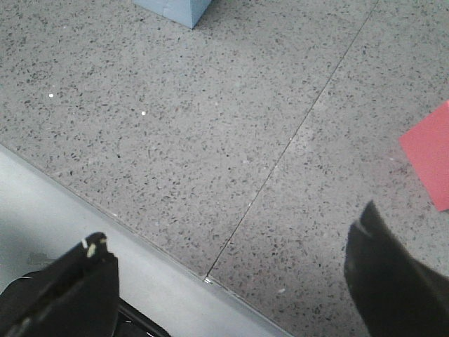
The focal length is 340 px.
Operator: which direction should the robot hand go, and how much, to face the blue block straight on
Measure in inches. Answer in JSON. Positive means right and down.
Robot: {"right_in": -1.2, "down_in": -3.4}
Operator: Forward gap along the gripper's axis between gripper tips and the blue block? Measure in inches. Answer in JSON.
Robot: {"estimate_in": 8.3}
